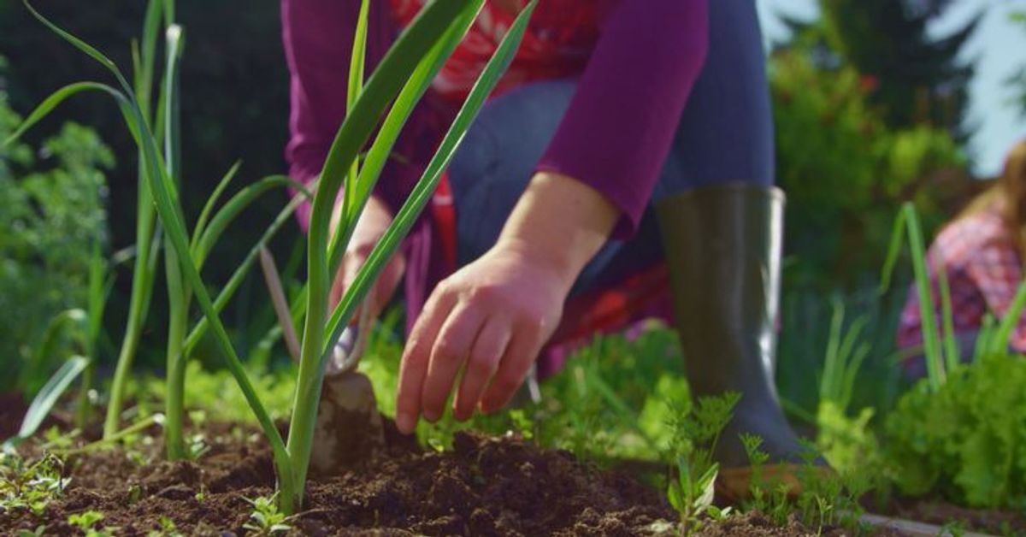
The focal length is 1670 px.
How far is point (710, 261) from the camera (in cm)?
162.6
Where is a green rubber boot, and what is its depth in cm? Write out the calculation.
Pixel: (729, 307)
Edges: (713, 188), (748, 463)
Size in pixels = sqrt((748 - 713)^2 + (463 - 188)^2) = 277 px
Physical size: about 27.0 cm
Distance = focal length * physical size / size in pixels = 1670 * 27.0 / 277 = 162.8 cm
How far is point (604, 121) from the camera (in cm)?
145.8
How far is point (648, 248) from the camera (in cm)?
187.0
